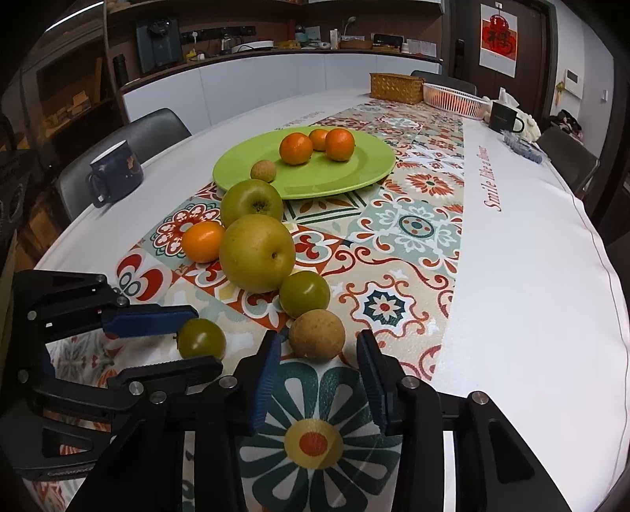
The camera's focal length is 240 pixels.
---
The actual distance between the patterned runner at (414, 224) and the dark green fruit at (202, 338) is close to 18.7 centimeters.
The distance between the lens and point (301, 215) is 21.8 centimeters.
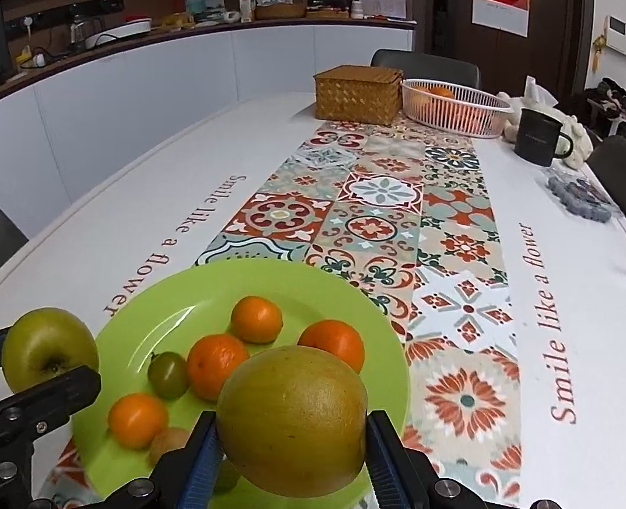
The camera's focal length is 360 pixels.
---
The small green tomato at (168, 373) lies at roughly 20.1 centimeters from the camera.
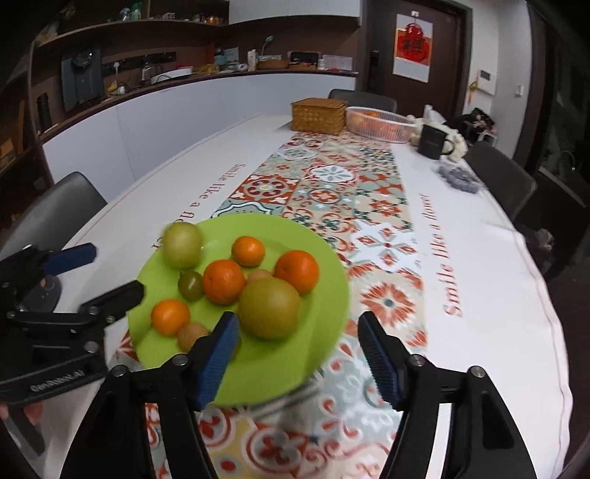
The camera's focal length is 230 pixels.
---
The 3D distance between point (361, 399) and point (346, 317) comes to 7.3 centimeters.
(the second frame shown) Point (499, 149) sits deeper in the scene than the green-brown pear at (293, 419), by 55.1 centimeters.
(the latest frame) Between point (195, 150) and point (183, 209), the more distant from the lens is point (195, 150).
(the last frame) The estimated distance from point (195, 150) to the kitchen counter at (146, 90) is 69.2 centimeters.
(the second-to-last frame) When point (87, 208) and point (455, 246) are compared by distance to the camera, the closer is point (455, 246).
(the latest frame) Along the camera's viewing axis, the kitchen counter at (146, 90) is 70.3 centimeters out.
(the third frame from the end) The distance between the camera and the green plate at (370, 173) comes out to 23.1 centimeters.
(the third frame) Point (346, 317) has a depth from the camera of 18.4 centimeters.
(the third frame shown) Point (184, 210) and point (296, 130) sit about 50.6 centimeters from each other.
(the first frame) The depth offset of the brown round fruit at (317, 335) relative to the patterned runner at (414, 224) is -8.8 centimeters.
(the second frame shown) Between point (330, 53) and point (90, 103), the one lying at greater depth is point (330, 53).
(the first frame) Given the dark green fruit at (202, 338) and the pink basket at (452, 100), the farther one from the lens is the pink basket.
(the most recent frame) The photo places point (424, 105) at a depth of 155.0 centimeters.
